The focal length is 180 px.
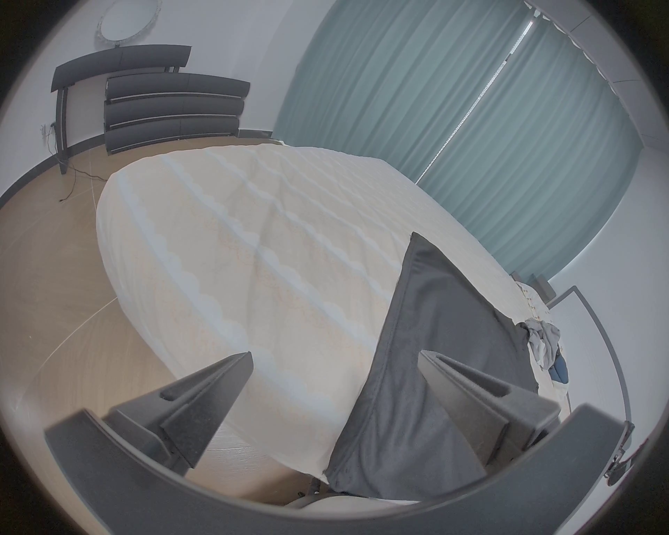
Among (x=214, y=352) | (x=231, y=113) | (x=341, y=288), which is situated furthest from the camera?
(x=231, y=113)

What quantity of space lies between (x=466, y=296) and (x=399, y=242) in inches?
7.90

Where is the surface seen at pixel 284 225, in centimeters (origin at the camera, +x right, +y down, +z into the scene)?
(-6.2, -5.3, 22.0)

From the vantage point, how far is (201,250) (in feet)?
0.48

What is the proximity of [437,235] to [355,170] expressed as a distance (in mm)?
356

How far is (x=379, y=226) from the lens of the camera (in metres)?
0.34

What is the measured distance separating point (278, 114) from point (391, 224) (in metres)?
2.19

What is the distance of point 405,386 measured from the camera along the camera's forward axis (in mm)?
152

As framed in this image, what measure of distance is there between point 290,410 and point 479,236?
188.0 centimetres

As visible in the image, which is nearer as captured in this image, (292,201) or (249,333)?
(249,333)

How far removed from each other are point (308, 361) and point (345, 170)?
54.7 centimetres

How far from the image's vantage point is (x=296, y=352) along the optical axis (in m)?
0.14

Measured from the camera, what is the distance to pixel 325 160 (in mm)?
491

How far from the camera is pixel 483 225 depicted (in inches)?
50.87

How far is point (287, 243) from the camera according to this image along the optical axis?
20.4cm

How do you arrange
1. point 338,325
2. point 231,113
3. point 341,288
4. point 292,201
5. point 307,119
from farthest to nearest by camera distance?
point 307,119 > point 231,113 > point 292,201 > point 341,288 > point 338,325

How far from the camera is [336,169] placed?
486mm

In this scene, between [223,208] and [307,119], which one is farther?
[307,119]

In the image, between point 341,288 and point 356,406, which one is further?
point 341,288

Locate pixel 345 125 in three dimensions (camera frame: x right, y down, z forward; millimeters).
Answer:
(112, -1316, 1409)

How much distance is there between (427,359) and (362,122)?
1850mm

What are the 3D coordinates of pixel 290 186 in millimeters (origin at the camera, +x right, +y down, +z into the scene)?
(-75, -141, 293)

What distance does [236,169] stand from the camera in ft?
0.82
